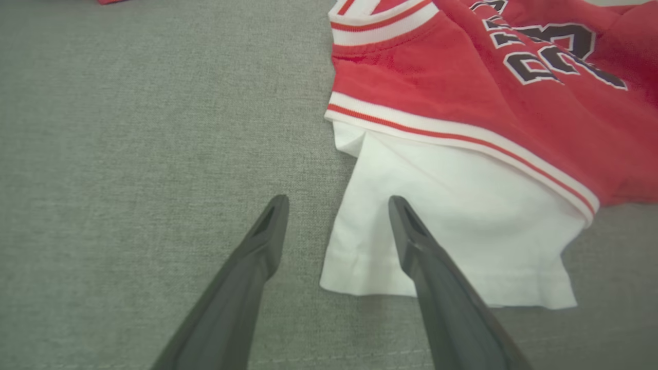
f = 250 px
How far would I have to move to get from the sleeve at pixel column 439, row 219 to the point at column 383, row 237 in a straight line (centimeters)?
2.9 cm
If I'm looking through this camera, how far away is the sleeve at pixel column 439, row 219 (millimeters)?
123 mm
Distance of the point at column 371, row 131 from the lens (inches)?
5.5 in
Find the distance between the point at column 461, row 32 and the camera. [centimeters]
15.6 cm
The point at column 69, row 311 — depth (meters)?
0.098 m
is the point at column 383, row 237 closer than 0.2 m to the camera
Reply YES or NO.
YES
